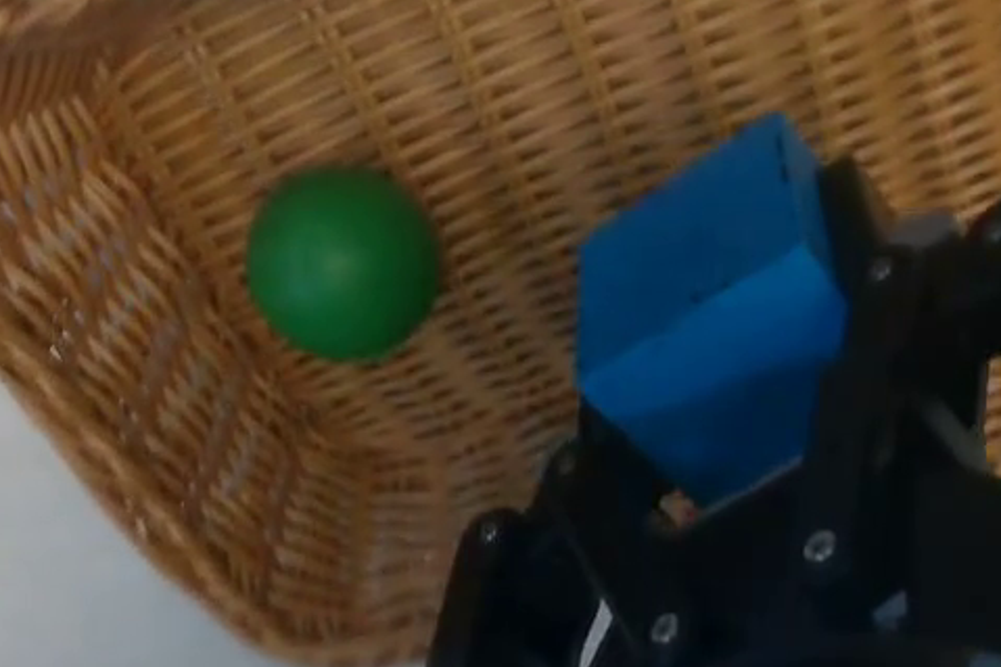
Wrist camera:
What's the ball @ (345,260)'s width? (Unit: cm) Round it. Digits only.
4

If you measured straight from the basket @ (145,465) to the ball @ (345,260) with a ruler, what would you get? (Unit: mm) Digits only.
74

